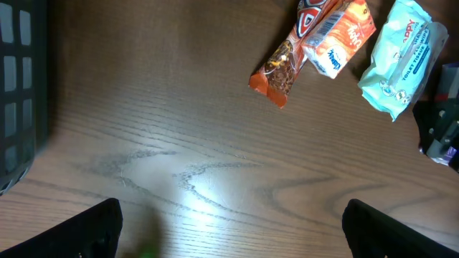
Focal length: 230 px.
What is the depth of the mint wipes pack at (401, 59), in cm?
25.3
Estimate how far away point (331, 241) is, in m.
0.354
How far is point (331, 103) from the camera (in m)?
0.299
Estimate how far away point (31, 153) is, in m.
0.224
